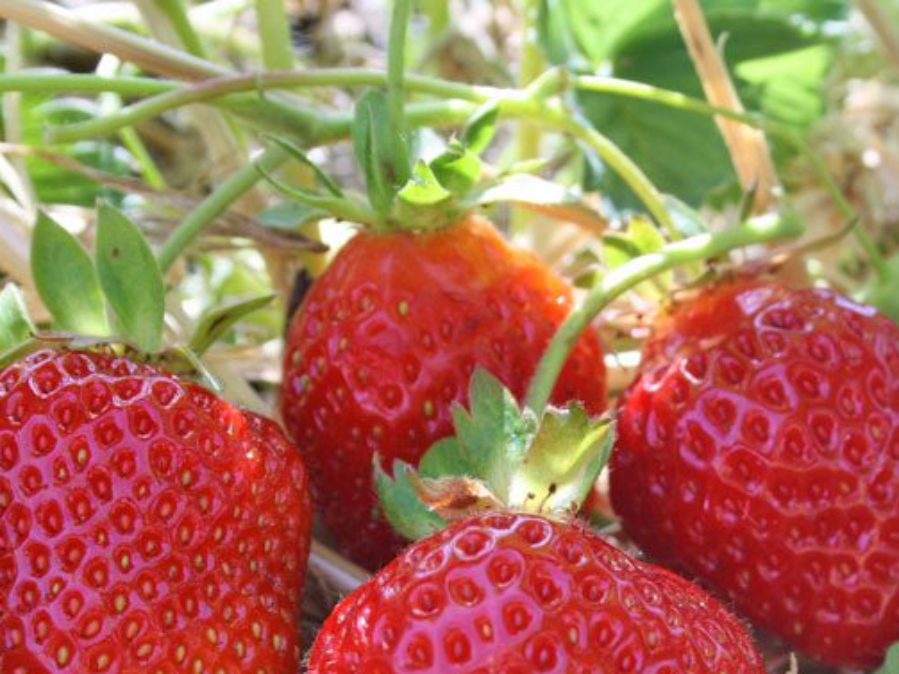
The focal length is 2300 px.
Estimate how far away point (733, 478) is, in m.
0.22
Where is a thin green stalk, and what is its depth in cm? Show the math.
Location: (256, 86)
Edge pixels: (49, 136), (495, 90)
Size in the image = √((495 − 49)² + (136 − 90)²) = 448 px
Actual size ≈ 4.4 cm
Distance = focal length × actual size ÷ size in the image = 2300 × 4.4 ÷ 448 = 22.6 cm
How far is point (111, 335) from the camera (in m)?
0.22
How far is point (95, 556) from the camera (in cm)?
20.3
